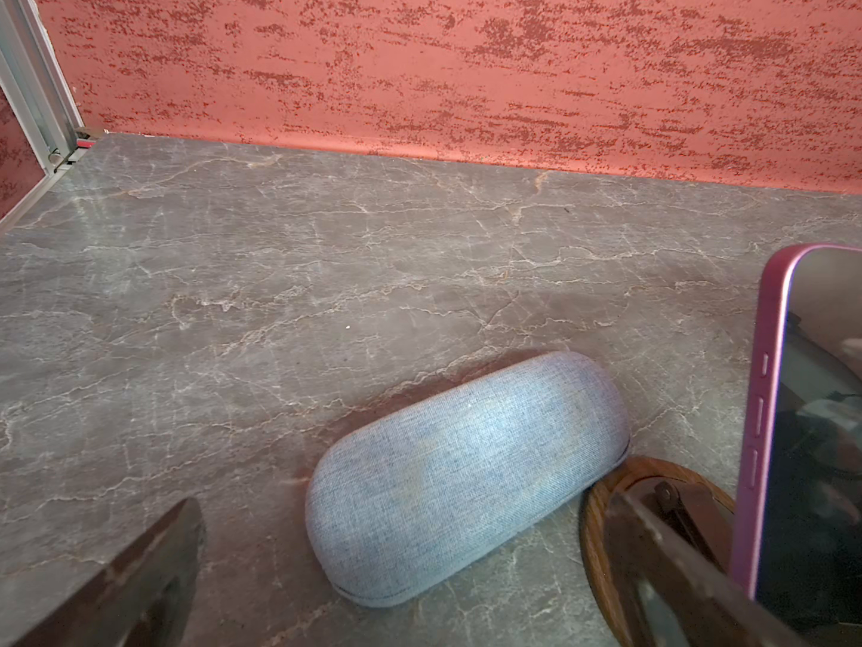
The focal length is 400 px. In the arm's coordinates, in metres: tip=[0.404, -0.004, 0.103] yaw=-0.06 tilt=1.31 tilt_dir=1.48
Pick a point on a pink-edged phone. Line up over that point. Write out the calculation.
Pink-edged phone: pixel (856, 425)
Where the gripper would land: (377, 608)
Error right in the image: about 0.132 m
Error up in the image: about 0.025 m
Image right, in the arm's axes = (cos(yaw), sin(yaw)) = (cos(-0.06), sin(-0.06)) = (0.998, -0.060)
Image up, in the arm's axes = (-sin(yaw), cos(yaw)) = (0.060, 0.998)
Move = error right * image right + error up * image up = 0.132 * (0.998, -0.060) + 0.025 * (0.060, 0.998) = (0.133, 0.017) m
Goal = tip + move = (0.404, -0.004) + (0.133, 0.017) = (0.537, 0.013) m
Distance to move = sqrt(0.133^2 + 0.017^2) = 0.134 m
Lined up before the move (within 0.02 m)? 0.134 >= 0.02, so no
